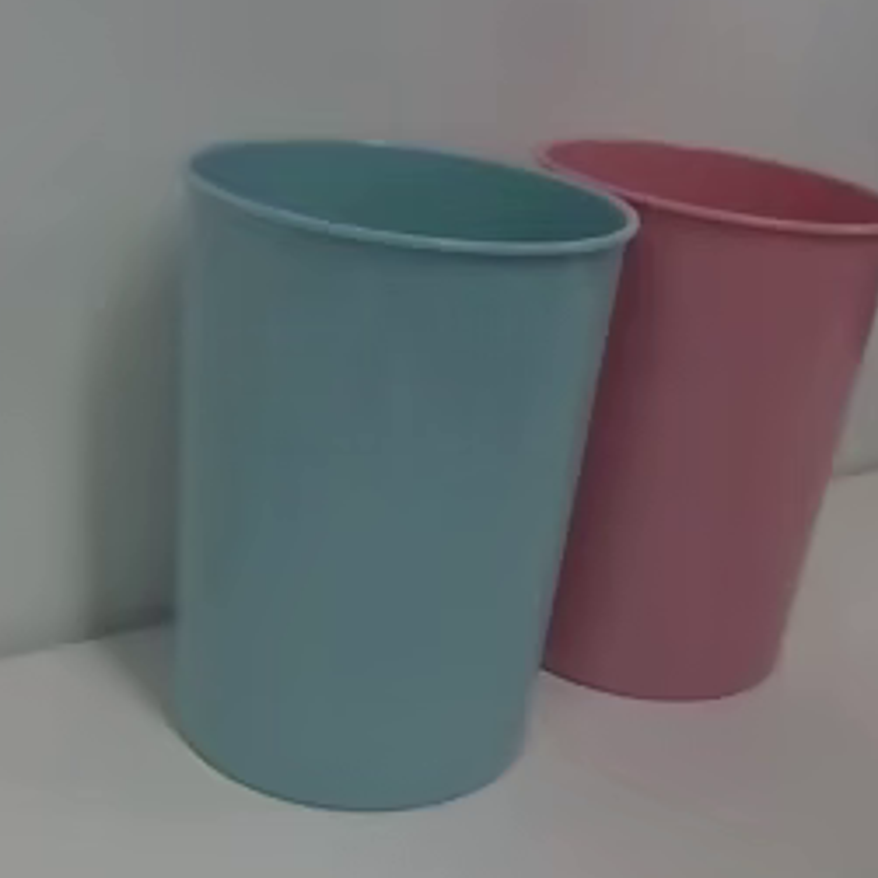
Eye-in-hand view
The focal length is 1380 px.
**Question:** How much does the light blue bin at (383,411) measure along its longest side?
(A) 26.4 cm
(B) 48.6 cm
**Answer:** A

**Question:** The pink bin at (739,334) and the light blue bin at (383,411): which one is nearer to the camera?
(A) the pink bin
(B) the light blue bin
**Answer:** B

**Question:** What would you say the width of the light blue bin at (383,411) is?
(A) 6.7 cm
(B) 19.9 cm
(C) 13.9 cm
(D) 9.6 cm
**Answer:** C

